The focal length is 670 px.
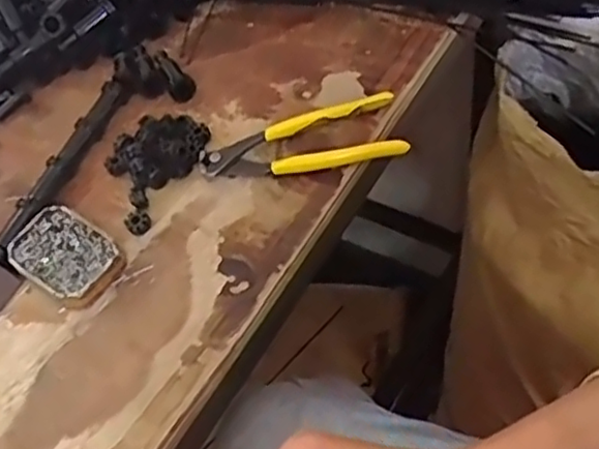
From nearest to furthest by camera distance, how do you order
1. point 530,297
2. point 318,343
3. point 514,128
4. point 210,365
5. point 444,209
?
1. point 210,365
2. point 514,128
3. point 530,297
4. point 444,209
5. point 318,343

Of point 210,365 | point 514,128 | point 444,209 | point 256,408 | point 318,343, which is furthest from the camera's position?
point 318,343

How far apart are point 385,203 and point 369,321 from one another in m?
0.23

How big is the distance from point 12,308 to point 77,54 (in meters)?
0.26

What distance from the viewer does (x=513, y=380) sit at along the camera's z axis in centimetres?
77.6

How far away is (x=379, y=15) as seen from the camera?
0.60 meters

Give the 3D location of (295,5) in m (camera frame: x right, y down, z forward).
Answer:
(-0.004, -0.205, 0.628)

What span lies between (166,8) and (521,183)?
37.8 centimetres

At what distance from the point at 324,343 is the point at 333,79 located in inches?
27.48

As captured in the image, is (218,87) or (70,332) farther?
(218,87)

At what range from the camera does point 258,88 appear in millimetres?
588

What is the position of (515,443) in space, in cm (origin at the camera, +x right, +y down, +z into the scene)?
(10.5, 10.6, 32.6)

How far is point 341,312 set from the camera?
1215 millimetres

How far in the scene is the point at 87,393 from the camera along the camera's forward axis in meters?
0.46

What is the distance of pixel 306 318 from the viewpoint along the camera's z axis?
1.21 meters

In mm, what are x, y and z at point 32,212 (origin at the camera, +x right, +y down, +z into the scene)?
(-215, -10, 537)

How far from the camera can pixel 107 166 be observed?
56.2 cm

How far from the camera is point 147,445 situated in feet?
1.42

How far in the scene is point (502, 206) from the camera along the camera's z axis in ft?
2.21

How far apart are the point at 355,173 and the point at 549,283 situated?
9.98 inches

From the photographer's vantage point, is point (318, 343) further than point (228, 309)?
Yes

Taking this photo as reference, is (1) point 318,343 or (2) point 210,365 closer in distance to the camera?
(2) point 210,365

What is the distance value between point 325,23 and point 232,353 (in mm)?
319
